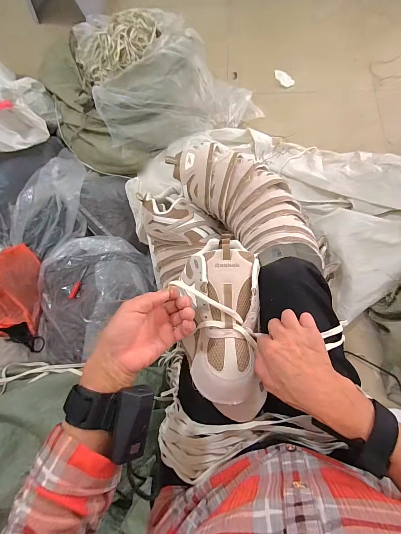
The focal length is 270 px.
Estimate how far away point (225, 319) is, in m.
0.349
